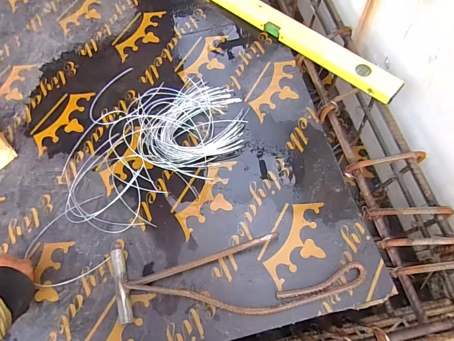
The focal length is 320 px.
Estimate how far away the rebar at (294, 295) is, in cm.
50.4
